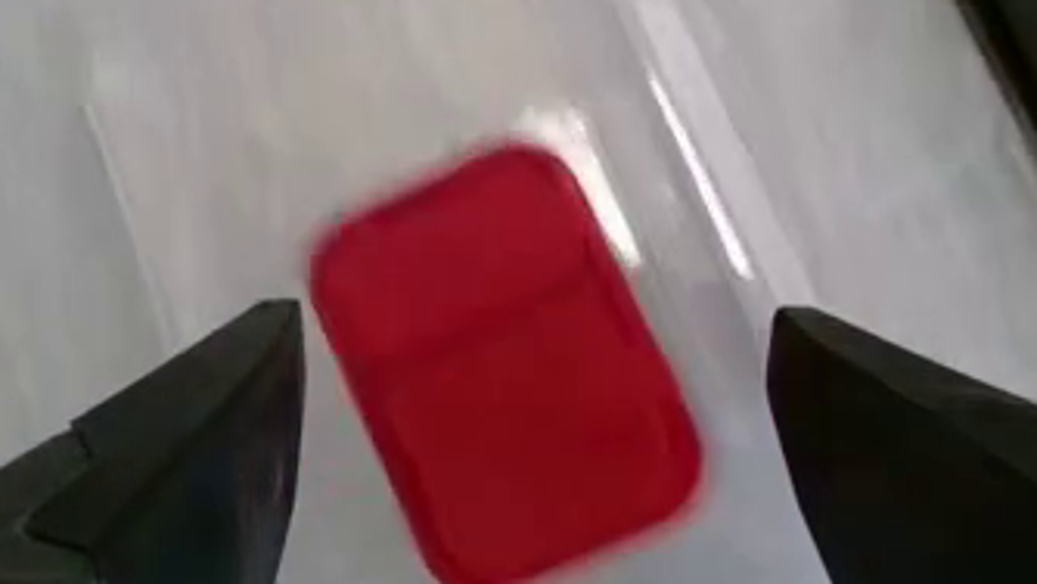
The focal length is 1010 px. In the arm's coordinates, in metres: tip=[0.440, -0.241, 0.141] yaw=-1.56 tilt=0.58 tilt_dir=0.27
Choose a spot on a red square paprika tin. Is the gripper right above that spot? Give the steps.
Red square paprika tin: at (501, 365)
Going straight down, the gripper lands at: (569, 354)
Offset right in the image ≈ -0.010 m
Offset up in the image ≈ -0.001 m
Image right, in the arm's axes = (cos(yaw), sin(yaw)) = (cos(-1.56), sin(-1.56)) = (0.011, -1.000)
Image up, in the arm's axes = (-sin(yaw), cos(yaw)) = (1.000, 0.011)
Move = offset right × image right + offset up × image up = -0.010 × (0.011, -1.000) + (-0.001) × (1.000, 0.011) = (-0.001, 0.010) m
Target = tip + move = (0.440, -0.241) + (-0.001, 0.010) = (0.439, -0.231) m
Distance to move = √((-0.001)² + 0.010²) = 0.010 m
Lined up (within 0.02 m)? 0.010 < 0.02, so yes
